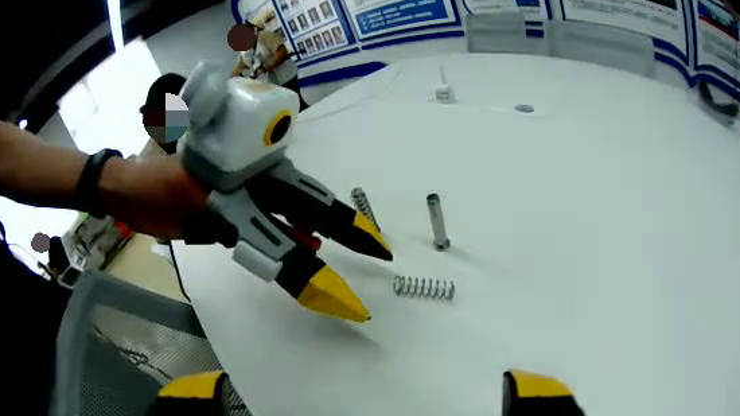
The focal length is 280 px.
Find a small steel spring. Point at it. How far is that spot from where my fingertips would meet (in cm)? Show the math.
Where the fingertips would meet: at (375, 372), depth ≈ 12.5 cm
Small steel spring: at (408, 286), depth ≈ 24.5 cm
Ahead = object depth - fingertip depth = 24.5 - 12.5 = 12.0 cm
Right of the fingertips ≈ 3.2 cm
Down from the fingertips ≈ -2.4 cm
Straight-line distance = sqrt(ahead^2 + right^2 + down^2) = sqrt(12.0^2 + 3.2^2 + (-2.4)^2) = 12.6 cm
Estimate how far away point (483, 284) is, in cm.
22.3
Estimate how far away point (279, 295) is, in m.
0.292
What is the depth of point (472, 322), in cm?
20.4
